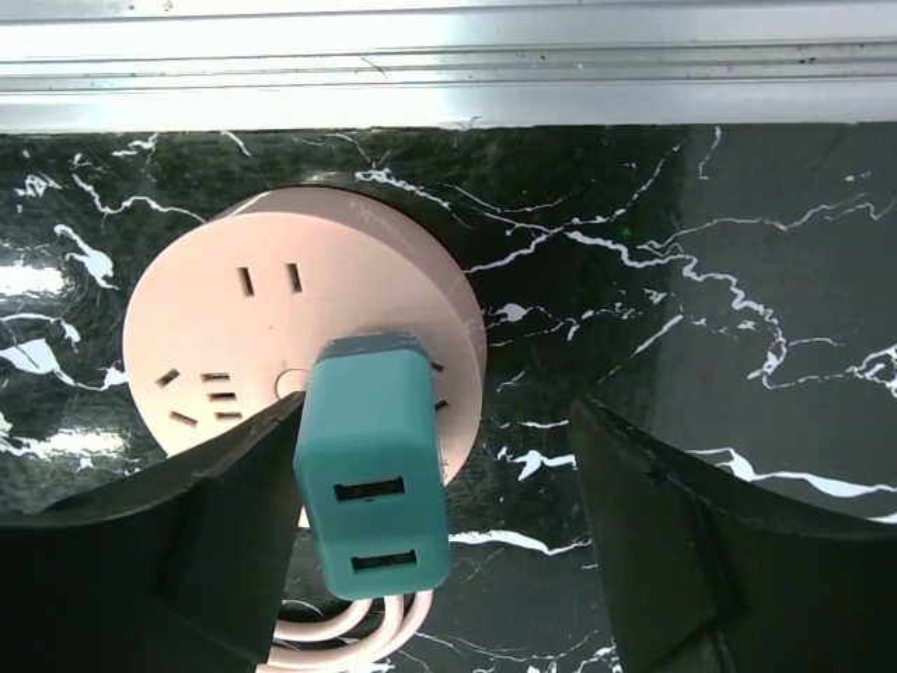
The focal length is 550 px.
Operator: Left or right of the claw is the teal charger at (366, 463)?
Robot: left
